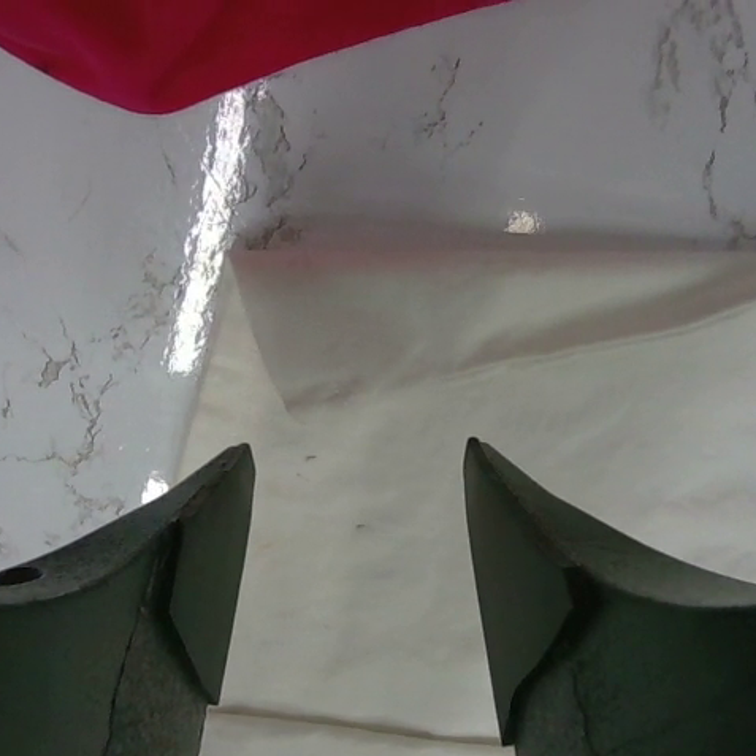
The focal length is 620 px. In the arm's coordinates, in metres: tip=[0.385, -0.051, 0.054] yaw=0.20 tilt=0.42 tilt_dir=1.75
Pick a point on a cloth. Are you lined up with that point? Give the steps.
Cloth: pixel (148, 56)
Spot straight below the gripper: (355, 384)
Error right in the picture ≈ -0.044 m
Error up in the picture ≈ 0.089 m
Picture right, in the arm's axes = (cos(yaw), sin(yaw)) = (cos(0.20), sin(0.20)) = (0.980, 0.199)
Picture up, in the arm's axes = (-sin(yaw), cos(yaw)) = (-0.199, 0.980)
Move = error right × picture right + error up × picture up = -0.044 × (0.980, 0.199) + 0.089 × (-0.199, 0.980) = (-0.061, 0.078) m
New position = tip + move = (0.385, -0.051) + (-0.061, 0.078) = (0.324, 0.027) m
Distance to move = √((-0.061)² + 0.078²) = 0.099 m
Lined up (within 0.02 m)? 0.099 ≥ 0.02, so no
